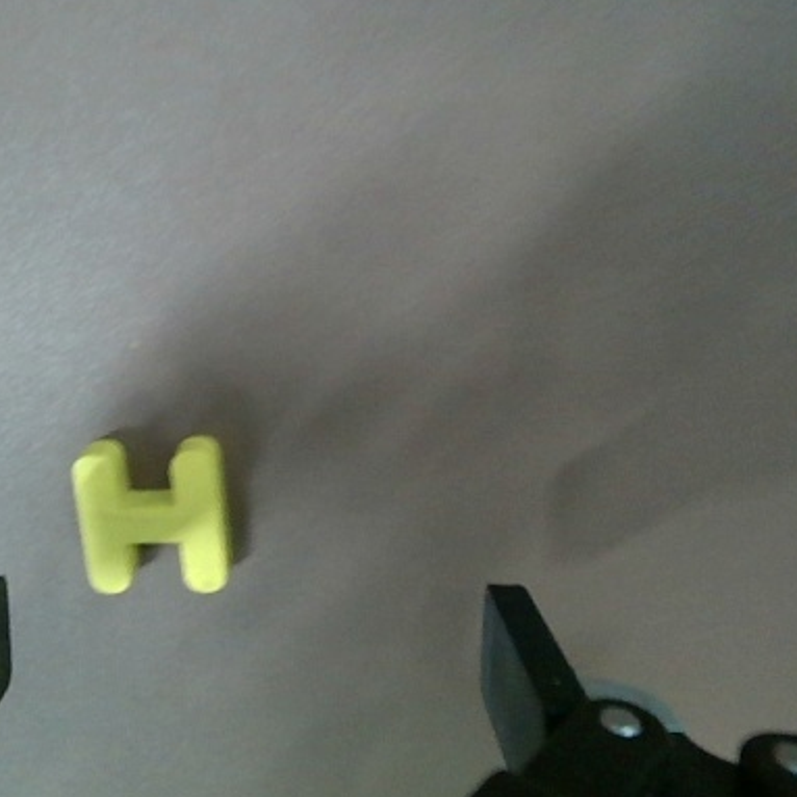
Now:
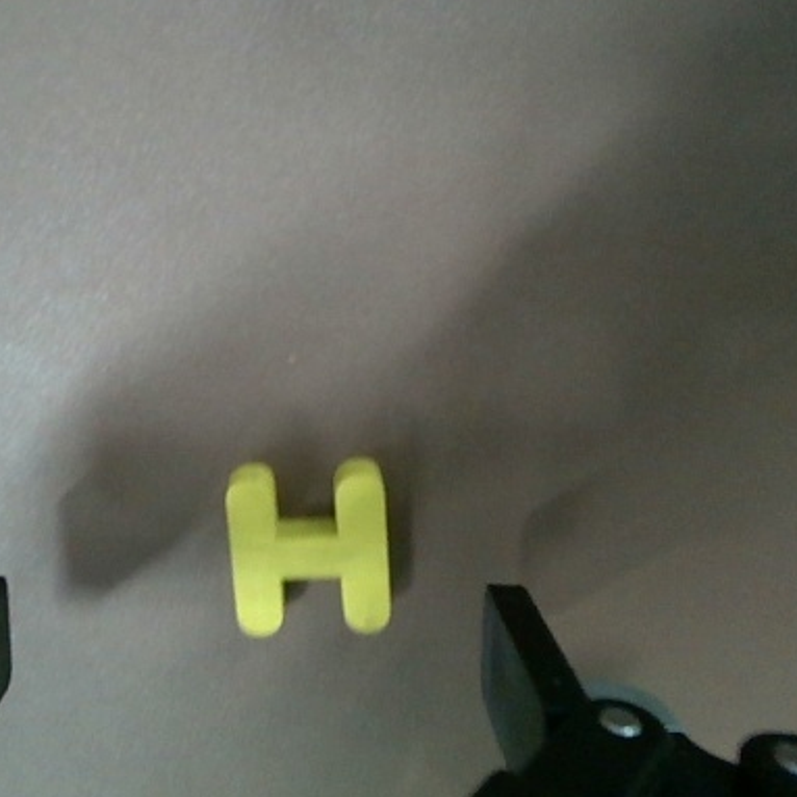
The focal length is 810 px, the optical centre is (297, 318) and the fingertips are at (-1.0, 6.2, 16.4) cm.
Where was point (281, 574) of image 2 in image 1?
[127, 541]
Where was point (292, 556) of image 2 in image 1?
[136, 524]
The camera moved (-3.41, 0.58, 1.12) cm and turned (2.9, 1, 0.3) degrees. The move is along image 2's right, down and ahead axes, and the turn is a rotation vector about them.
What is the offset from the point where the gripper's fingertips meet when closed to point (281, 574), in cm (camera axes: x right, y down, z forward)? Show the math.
Same point in image 1: (127, 541)
Lens distortion: small
Corrected for the turn = (127, 541) rotated by (-2.9, -1, -0.3) degrees = (111, 588)
Parallax in x = 111 − 281 = -170 px
Pixels from centre = 111 − 297 = -186 px
Depth = (focal length × move right − pixels from centre × move ahead) ÷ parallax = (810 × (-3.41) − (-186) × 1.12) ÷ (-170) = (-2762.1 − (-208.32)) ÷ (-170) = -2553.78 ÷ (-170) = 15.0 cm
Right of the camera = (x − centre x) × depth ÷ focal length = (281 − 297) × 15.0 ÷ 810 = -0.3 cm
Down from the camera = (y − centre y) × depth ÷ focal length = (574 − 318) × 15.0 ÷ 810 = 4.7 cm
Offset = (right, down, depth) − fingertips = (-0.3, 4.7, 15.0) − (-1.0, 6.2, 16.4) = (0.7, -1.5, -1.4) cm
Between the fingers? maybe
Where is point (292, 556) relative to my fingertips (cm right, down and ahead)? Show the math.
Same point in image 1: (136, 524)
Lens distortion: small
Corrected for the turn = (136, 524) rotated by (-2.9, -1, -0.3) degrees = (120, 570)
Parallax in x = 120 − 292 = -172 px
Pixels from centre = 120 − 297 = -177 px
Depth = (focal length × move right − pixels from centre × move ahead) ÷ parallax = (810 × (-3.41) − (-177) × 1.12) ÷ (-172) = (-2762.1 − (-198.24)) ÷ (-172) = -2563.86 ÷ (-172) = 14.9 cm
Right of the camera = (x − centre x) × depth ÷ focal length = (292 − 297) × 14.9 ÷ 810 = -0.1 cm
Down from the camera = (y − centre y) × depth ÷ focal length = (556 − 318) × 14.9 ÷ 810 = 4.4 cm
Offset = (right, down, depth) − fingertips = (-0.1, 4.4, 14.9) − (-1.0, 6.2, 16.4) = (0.9, -1.8, -1.5) cm
Between the fingers? no
